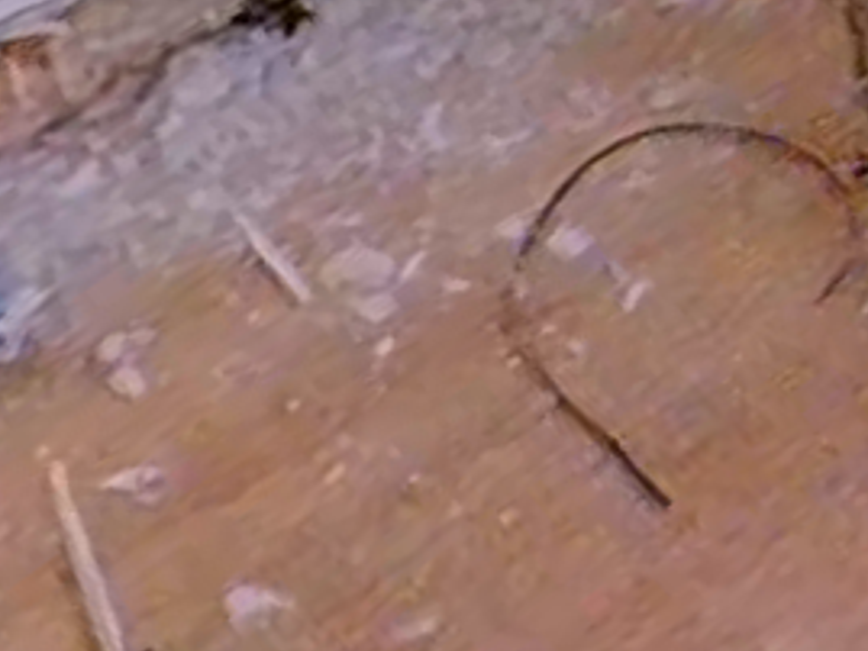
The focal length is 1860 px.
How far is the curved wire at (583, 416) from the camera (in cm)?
59.9
